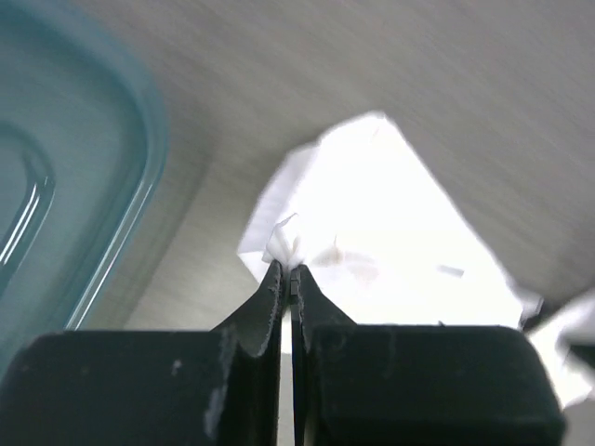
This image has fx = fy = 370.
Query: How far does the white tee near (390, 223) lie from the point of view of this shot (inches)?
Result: The camera is 13.7 inches from the white tee near (390, 223).
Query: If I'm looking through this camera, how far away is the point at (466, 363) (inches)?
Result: About 1.3 inches.
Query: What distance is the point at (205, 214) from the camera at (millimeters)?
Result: The point at (205, 214) sits about 329 millimeters away.
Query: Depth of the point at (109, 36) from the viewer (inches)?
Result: Roughly 11.7 inches.
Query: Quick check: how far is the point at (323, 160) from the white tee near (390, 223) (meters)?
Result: Close to 0.092 meters.
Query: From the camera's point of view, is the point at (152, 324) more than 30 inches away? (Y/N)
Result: N.
